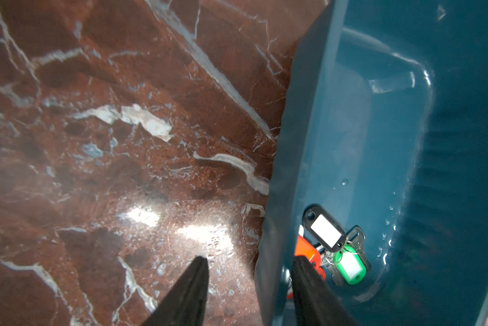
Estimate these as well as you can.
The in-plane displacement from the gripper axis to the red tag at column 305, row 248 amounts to 5 centimeters to the right and 4 centimeters down.
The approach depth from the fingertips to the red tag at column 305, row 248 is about 5 centimeters.
